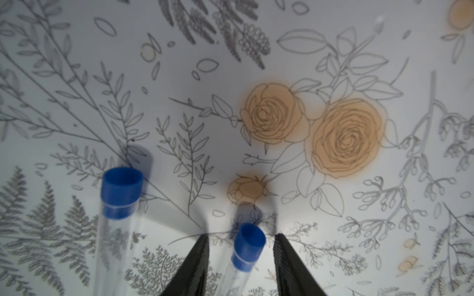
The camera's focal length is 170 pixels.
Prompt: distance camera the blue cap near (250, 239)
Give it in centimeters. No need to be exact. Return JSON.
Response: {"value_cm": 9}

